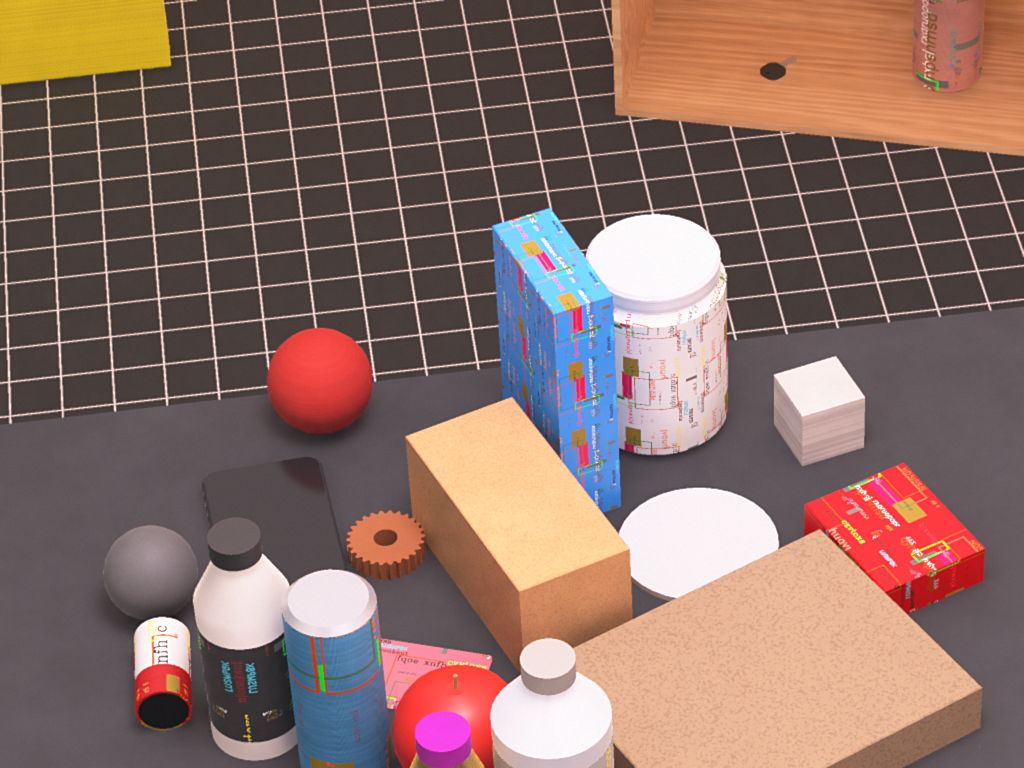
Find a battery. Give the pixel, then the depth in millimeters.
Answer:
[162,674], 2174 millimeters

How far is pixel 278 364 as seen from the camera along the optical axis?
2.341m

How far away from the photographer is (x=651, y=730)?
6.956 ft

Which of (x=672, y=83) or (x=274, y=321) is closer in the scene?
(x=274, y=321)

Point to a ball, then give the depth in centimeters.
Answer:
(319, 381), 232.7 centimeters

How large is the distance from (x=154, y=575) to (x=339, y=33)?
1.892 meters

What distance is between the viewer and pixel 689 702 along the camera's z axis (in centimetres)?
213.5

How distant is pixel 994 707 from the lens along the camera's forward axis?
2168mm

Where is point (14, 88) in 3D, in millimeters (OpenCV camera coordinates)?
(-531, -315, 3997)

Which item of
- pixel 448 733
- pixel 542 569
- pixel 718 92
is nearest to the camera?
pixel 448 733

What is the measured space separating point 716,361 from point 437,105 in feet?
5.464

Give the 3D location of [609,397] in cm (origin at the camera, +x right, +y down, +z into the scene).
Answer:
(5.8, 0.8, 224.7)

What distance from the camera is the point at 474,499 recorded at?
221.1cm

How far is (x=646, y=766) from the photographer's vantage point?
82.67 inches

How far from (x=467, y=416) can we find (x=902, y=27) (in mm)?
1803

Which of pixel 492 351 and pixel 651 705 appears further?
pixel 492 351

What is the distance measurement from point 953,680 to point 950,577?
104mm

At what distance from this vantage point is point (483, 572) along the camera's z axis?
2.204m

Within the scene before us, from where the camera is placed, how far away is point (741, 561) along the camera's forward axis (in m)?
2.263
